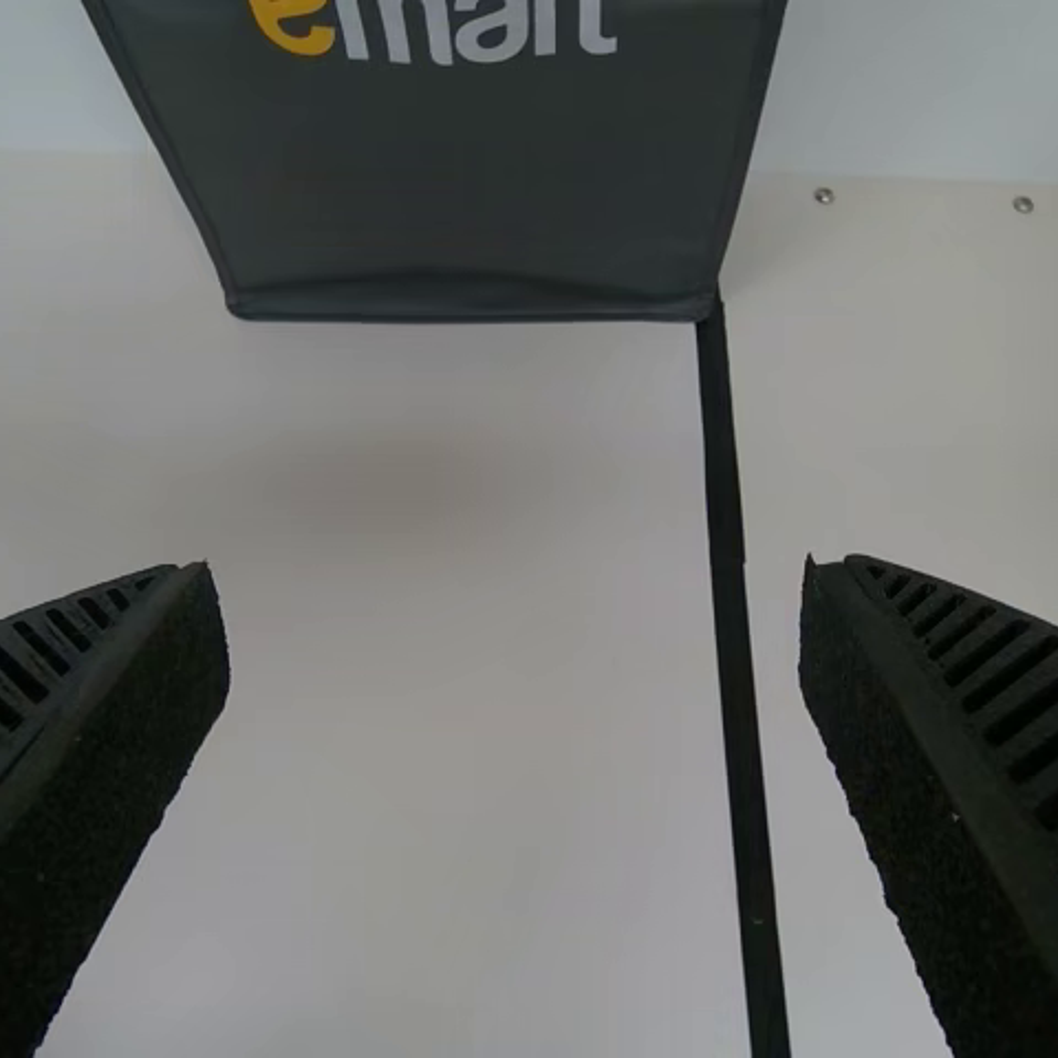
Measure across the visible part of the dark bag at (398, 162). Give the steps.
Physical size ≈ 29.0 cm
Edge pixels: (164, 162), (748, 162)
Size in pixels = 748 - 164 = 584 px
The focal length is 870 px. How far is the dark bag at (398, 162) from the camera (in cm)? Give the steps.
Depth = focal length * physical size / size in pixels = 870 * 29.0 / 584 = 43.2 cm
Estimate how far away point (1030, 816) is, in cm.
7.0
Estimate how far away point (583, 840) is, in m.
0.41
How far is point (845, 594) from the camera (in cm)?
10.4
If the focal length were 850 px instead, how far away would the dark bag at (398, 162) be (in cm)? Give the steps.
Depth = focal length * physical size / size in pixels = 850 * 29.0 / 584 = 42.2 cm
